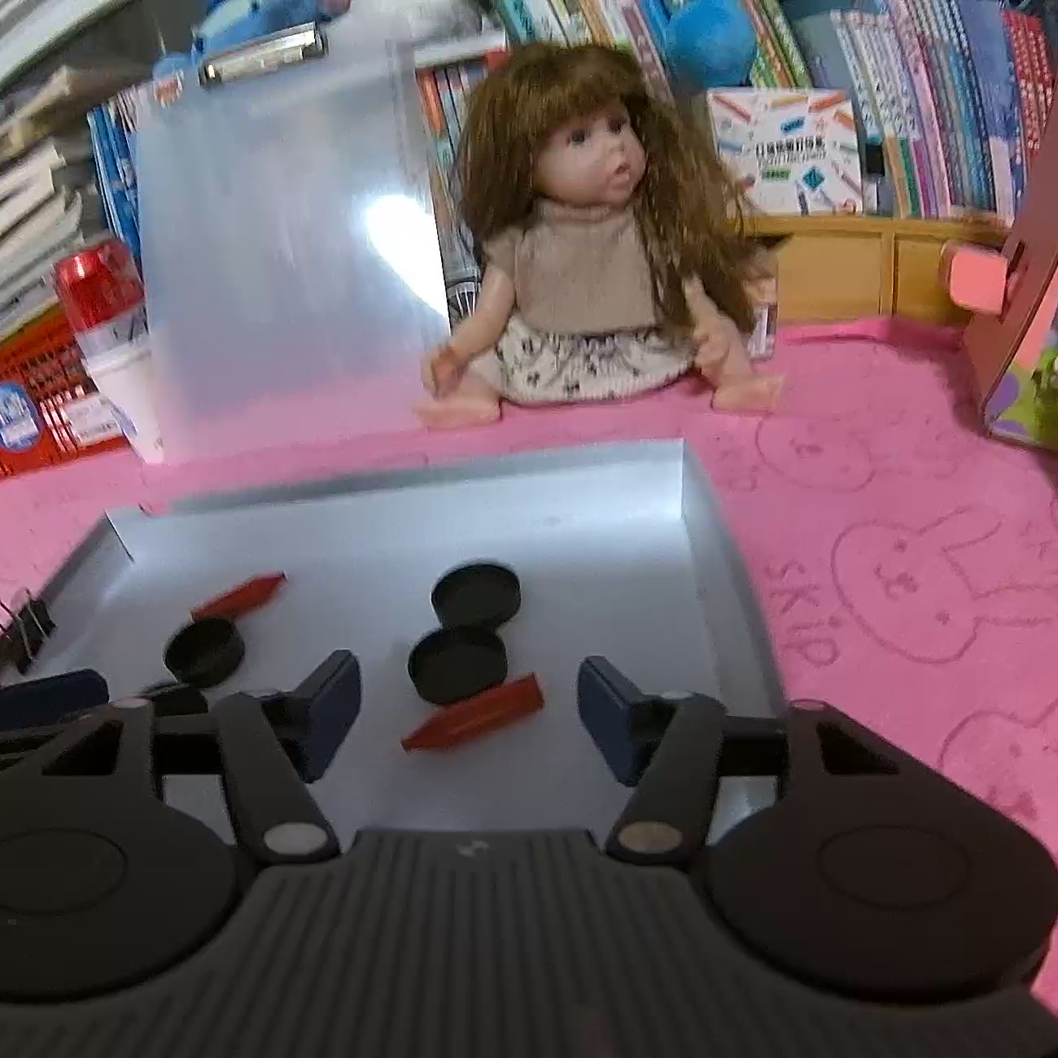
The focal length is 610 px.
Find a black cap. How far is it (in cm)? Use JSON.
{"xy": [458, 664], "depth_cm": 19.9}
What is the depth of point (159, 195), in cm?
37.0
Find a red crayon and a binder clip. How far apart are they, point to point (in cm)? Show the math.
Red crayon: pixel (474, 714), depth ≈ 17.7 cm
Binder clip: pixel (23, 623), depth ≈ 22.2 cm
Difference in the image plane ≈ 21.0 cm
Depth difference = 22.2 − 17.7 = 4.5 cm
Straight-line distance = √(difference in the image plane² + depth difference²) = √(21.0² + 4.5²) = 21.5 cm
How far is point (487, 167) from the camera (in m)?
0.306
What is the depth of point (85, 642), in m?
0.250
